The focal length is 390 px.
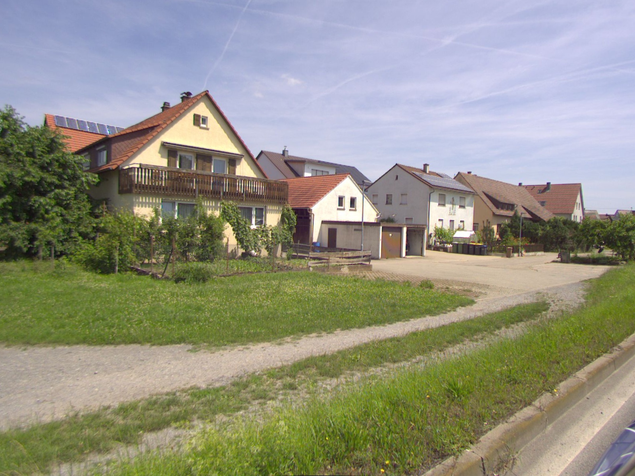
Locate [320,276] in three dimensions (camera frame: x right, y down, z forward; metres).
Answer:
(0.13, 1.33, 14.17)

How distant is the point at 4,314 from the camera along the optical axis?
7394 millimetres

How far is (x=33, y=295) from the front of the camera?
9.33 m

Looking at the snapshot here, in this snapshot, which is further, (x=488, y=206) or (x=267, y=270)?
(x=488, y=206)

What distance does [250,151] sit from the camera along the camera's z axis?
24.7 meters

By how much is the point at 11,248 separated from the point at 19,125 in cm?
581

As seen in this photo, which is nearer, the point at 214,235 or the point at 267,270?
the point at 267,270

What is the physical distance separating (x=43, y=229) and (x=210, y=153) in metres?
9.18

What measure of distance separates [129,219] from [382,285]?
34.7 feet

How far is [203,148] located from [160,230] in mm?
5686

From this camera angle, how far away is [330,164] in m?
47.8

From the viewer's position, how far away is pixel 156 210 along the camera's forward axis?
704 inches

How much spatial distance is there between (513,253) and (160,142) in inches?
1258

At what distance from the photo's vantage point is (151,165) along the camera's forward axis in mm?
18451

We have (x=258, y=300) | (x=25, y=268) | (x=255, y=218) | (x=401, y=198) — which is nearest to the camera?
(x=258, y=300)

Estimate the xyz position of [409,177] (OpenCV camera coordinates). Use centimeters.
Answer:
(1035, -653, 4417)

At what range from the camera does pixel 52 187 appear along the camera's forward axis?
1894cm

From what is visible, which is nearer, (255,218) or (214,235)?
(214,235)

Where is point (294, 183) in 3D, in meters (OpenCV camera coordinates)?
(-2.19, -4.93, 37.23)

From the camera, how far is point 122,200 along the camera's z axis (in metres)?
19.7

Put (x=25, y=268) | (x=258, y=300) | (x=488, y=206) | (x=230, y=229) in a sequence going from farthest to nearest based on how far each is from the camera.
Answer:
1. (x=488, y=206)
2. (x=230, y=229)
3. (x=25, y=268)
4. (x=258, y=300)

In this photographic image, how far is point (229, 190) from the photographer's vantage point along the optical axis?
70.7 feet

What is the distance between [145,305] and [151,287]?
7.05 ft
